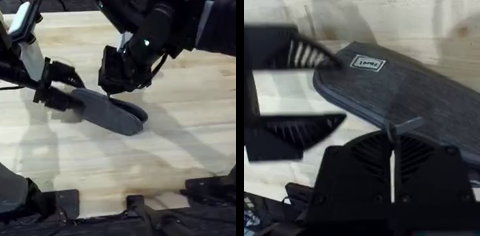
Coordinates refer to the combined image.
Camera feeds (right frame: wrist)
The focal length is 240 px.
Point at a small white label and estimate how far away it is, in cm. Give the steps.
Position in the image: (367, 63)
Opposite edges: (352, 60), (383, 66)
Size in pixels = √((383 − 352)² + (66 − 60)²) = 32 px
Actual size ≈ 3.6 cm
Distance from the camera = focal length × actual size / size in pixels = 240 × 3.6 / 32 = 27.0 cm
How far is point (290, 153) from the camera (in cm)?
23.1
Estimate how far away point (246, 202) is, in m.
2.46
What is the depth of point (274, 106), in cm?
42.2
